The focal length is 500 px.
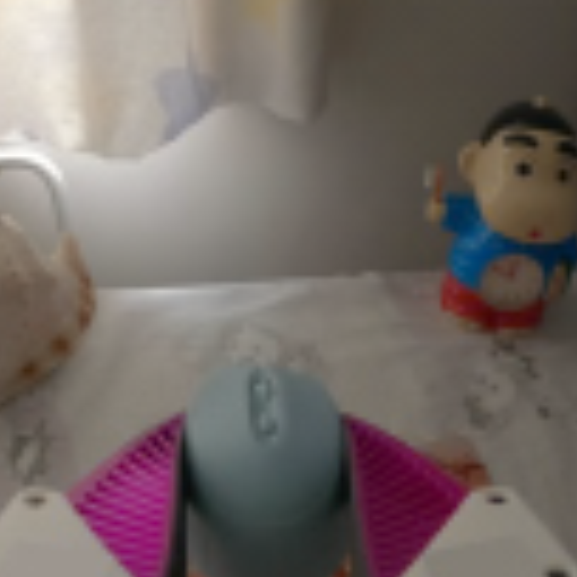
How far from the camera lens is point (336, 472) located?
129 mm

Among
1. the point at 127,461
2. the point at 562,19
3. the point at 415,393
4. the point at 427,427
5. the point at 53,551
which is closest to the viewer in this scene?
the point at 53,551

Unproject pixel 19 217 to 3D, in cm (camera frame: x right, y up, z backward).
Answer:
(-38.9, 9.4, -63.7)

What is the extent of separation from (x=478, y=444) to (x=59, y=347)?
0.362 metres

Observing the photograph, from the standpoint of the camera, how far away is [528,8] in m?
0.568

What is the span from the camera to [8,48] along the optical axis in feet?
1.483

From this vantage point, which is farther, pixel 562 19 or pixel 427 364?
pixel 562 19

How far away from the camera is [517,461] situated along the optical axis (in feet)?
1.122

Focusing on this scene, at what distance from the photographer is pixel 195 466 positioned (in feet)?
0.419

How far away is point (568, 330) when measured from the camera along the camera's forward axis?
461 millimetres

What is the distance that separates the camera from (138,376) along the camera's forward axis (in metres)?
0.404

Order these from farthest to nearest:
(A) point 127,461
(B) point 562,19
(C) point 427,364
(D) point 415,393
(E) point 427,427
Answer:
(B) point 562,19 → (C) point 427,364 → (D) point 415,393 → (E) point 427,427 → (A) point 127,461

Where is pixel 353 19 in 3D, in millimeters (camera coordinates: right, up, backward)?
(86, 340, -563)

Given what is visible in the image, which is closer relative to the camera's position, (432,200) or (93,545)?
(93,545)

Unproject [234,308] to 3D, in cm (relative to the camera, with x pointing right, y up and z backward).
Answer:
(-5.2, -2.0, -48.3)

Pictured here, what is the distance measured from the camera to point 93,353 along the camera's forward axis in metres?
0.421

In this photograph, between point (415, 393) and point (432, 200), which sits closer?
point (415, 393)

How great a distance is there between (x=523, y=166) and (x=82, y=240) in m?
0.606

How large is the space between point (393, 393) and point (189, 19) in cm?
44.5

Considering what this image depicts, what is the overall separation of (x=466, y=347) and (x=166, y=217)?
45.8 cm

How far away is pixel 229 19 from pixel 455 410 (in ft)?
1.636

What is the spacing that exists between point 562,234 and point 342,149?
37.0 cm

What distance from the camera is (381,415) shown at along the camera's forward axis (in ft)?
1.256
